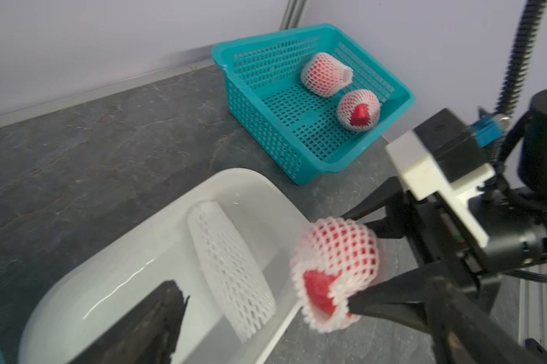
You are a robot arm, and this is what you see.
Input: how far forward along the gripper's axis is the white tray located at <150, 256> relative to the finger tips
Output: 14.1 cm.
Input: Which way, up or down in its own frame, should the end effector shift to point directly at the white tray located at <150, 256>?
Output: Down.
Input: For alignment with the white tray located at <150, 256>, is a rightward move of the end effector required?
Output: No.
